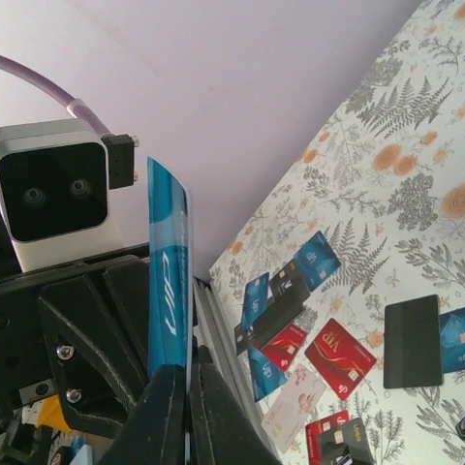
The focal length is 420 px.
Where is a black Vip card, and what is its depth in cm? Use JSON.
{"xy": [413, 370], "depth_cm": 36.2}
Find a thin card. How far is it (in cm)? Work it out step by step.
Pixel: (284, 420)
Opposite edges: (272, 439), (313, 373)
Size in pixels = √((313 - 272)² + (439 - 373)²) = 78 px
True size ≈ 8.6 cm
Distance = focal length × true size / size in pixels = 420 × 8.6 / 78 = 46.3 cm
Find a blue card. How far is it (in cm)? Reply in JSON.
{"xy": [461, 344], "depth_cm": 33.9}
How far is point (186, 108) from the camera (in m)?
0.72
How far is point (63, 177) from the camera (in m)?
0.16
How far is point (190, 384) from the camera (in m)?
0.08
